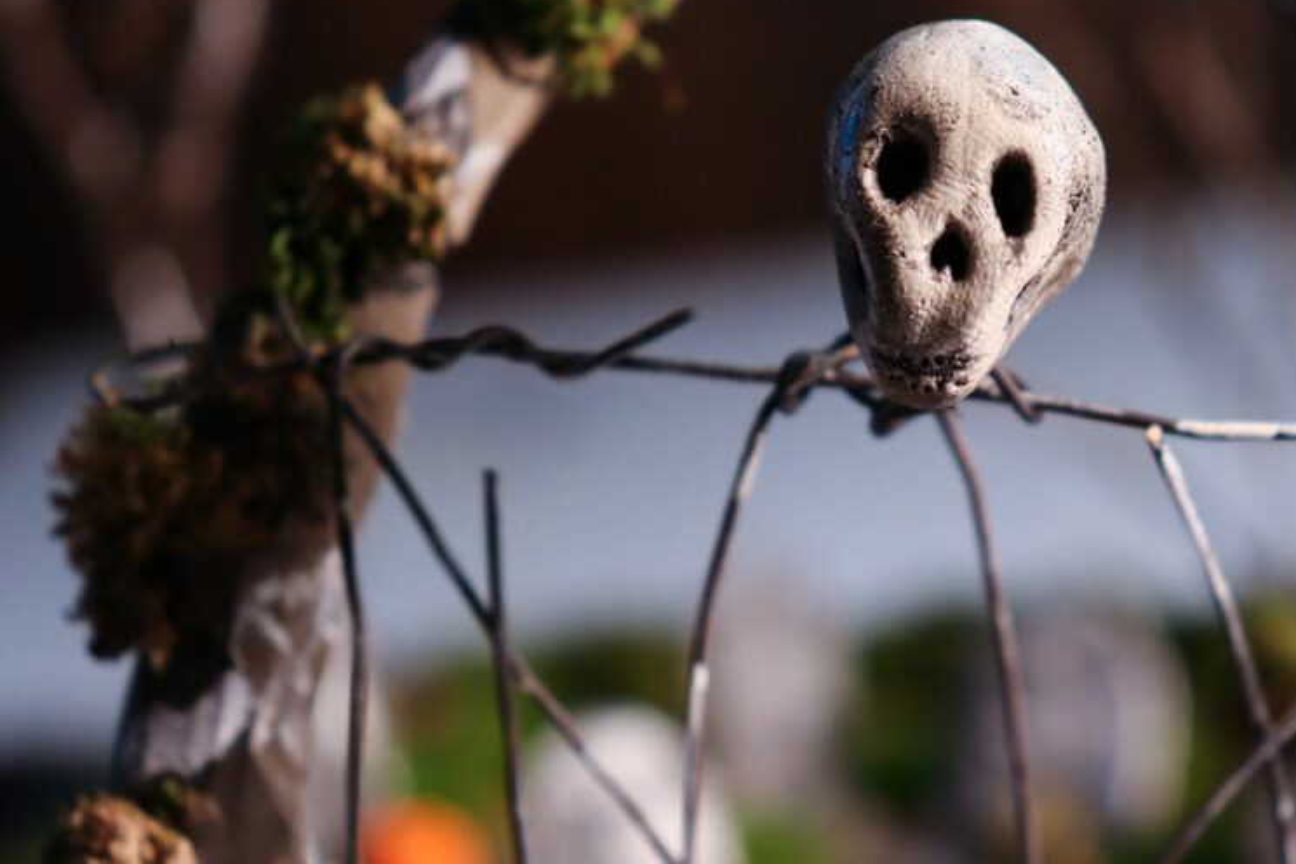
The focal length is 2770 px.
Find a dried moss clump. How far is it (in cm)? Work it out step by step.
Pixel: (188, 494)
Edges: (94, 654), (284, 341)
Size in pixels = √((284 - 94)² + (654 - 341)²) = 366 px
Actual size ≈ 2.7 cm
Distance = focal length · actual size / size in pixels = 2770 · 2.7 / 366 = 20.4 cm
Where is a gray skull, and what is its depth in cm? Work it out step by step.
Pixel: (957, 202)
Edges: (924, 405), (978, 21)
Size in pixels = √((978 - 924)² + (405 - 21)²) = 388 px
Actual size ≈ 2.3 cm
Distance = focal length · actual size / size in pixels = 2770 · 2.3 / 388 = 16.4 cm
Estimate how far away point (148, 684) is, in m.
0.202
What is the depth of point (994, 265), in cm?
16.7
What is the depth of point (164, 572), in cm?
20.2
